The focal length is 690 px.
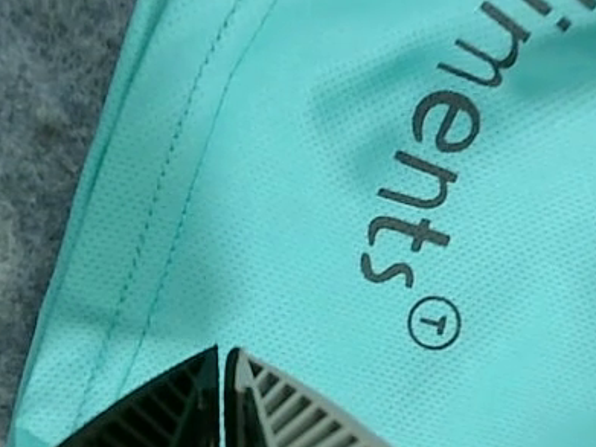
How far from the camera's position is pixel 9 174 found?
14.2cm

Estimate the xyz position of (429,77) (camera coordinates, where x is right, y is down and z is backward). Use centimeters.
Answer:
(2.7, -3.0, -14.9)

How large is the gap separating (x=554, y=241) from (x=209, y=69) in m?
0.084

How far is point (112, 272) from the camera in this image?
135mm

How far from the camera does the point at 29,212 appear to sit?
0.471ft

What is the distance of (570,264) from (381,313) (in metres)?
0.044

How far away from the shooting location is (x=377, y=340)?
0.497 ft

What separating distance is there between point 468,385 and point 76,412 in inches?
3.35

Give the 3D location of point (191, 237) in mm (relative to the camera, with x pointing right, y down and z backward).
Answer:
(-22, 3, -139)

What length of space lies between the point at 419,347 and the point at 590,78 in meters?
0.067

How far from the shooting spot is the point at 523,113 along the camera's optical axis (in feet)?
0.503

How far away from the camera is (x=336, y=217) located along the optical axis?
150 millimetres

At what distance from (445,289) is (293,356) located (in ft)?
0.120

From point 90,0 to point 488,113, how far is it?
0.085 meters

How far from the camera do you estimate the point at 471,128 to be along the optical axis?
0.498 ft

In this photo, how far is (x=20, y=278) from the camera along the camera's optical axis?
0.145m

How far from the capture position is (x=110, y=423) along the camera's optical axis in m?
0.100

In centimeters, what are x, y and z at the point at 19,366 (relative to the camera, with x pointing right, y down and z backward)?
(-6.1, 3.1, -14.6)
